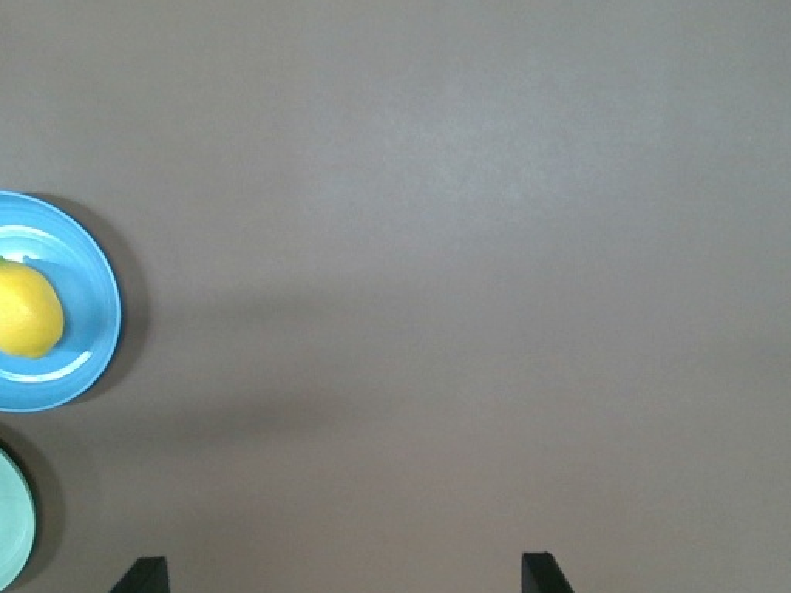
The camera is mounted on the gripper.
the lemon L/R - left
gripper-frame up/down to the lemon - 0.053 m up
